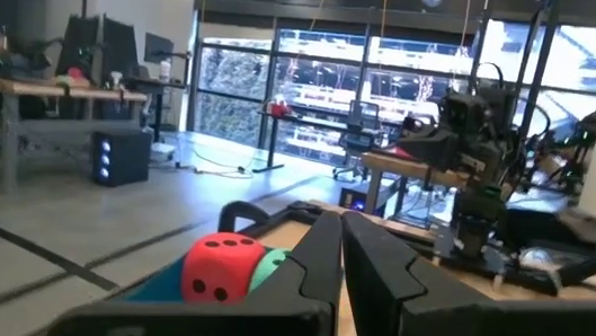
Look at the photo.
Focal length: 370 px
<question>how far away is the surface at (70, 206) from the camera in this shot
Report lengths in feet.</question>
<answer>9.3 ft</answer>
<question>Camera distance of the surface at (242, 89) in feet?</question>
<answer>17.1 ft</answer>
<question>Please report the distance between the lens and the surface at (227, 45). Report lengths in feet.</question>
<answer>17.2 ft</answer>
